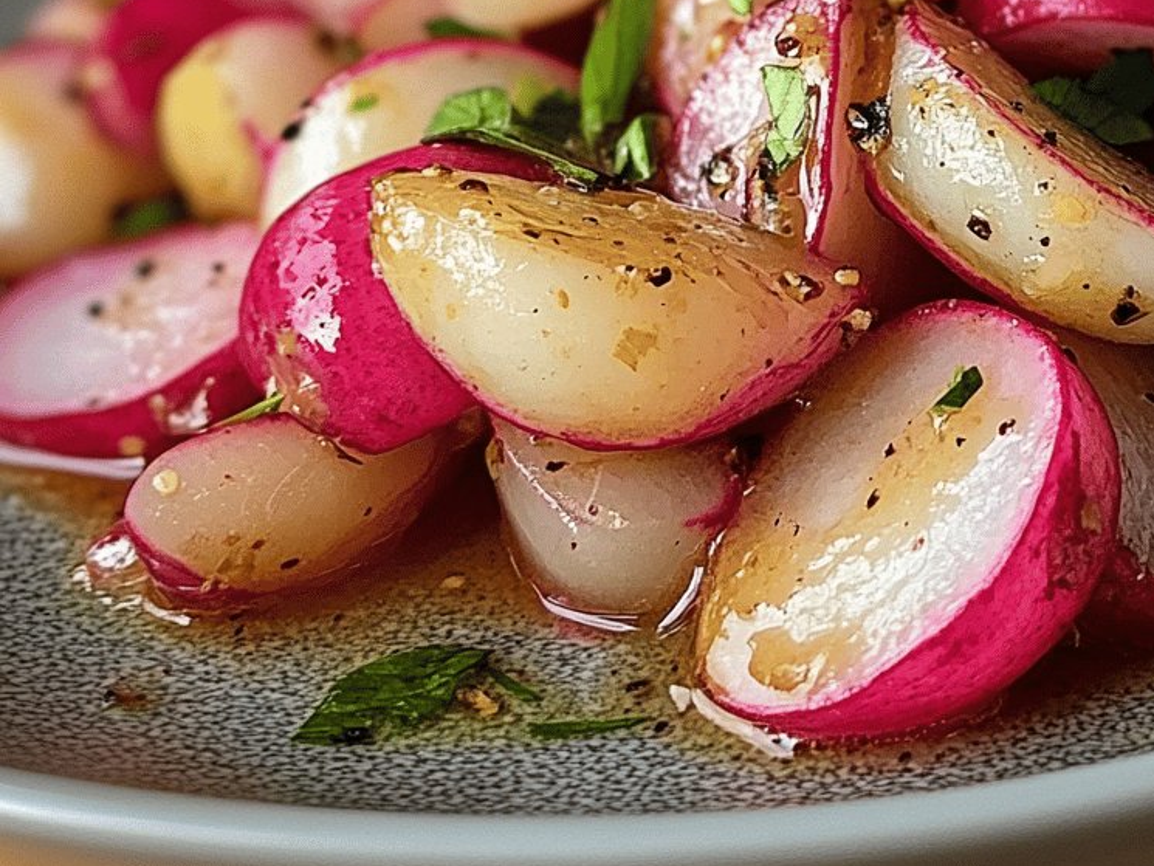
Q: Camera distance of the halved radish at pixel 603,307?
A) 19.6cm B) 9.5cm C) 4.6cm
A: A
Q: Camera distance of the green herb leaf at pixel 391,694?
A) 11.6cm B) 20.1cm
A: B
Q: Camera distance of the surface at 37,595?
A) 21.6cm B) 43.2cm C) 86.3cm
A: A
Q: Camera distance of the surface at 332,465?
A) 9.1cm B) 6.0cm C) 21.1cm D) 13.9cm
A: C
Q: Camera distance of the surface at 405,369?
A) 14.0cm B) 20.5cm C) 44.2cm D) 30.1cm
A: B
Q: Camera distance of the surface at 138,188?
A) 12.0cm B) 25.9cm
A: B
